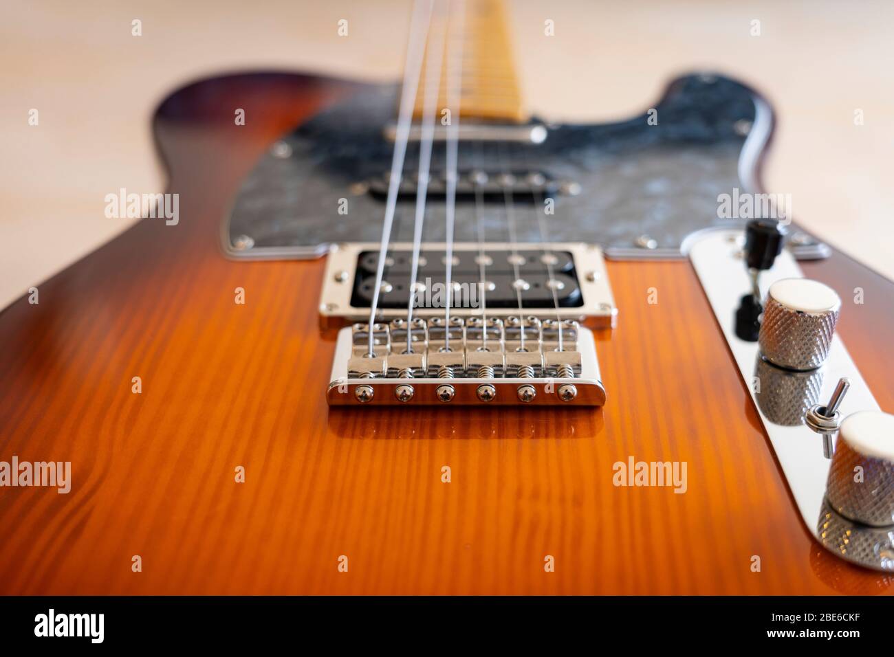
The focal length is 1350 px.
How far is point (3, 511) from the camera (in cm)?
32.9
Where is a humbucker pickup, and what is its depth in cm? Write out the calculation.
Location: (473, 291)
Endpoints: (322, 282), (607, 282)
Size in pixels = 607 − 322 = 285 px
True size ≈ 8.5 cm
Distance from the camera = focal length × true size / size in pixels = 1350 × 8.5 / 285 = 40.3 cm
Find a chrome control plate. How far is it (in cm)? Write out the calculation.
Location: (790, 398)
Endpoints: (715, 232), (873, 568)
Size in pixels = √((873 − 715)² + (568 − 232)²) = 371 px
True size ≈ 9.9 cm
Distance from the camera = focal length × true size / size in pixels = 1350 × 9.9 / 371 = 36.0 cm
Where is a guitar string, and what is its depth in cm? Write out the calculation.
Location: (513, 240)
Endpoints: (500, 144), (524, 350)
Size in pixels = √((524 − 500)² + (350 − 144)²) = 207 px
True size ≈ 7.0 cm
Distance from the camera = focal length × true size / size in pixels = 1350 × 7.0 / 207 = 45.7 cm
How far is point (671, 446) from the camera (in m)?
0.346
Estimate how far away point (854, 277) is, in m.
0.414
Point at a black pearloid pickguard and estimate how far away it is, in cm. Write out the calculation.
Location: (586, 155)
Endpoints: (233, 205), (751, 164)
Size in pixels = √((751 − 233)² + (205 − 164)²) = 520 px
True size ≈ 18.5 cm
Distance from the camera = focal length × true size / size in pixels = 1350 × 18.5 / 520 = 48.0 cm
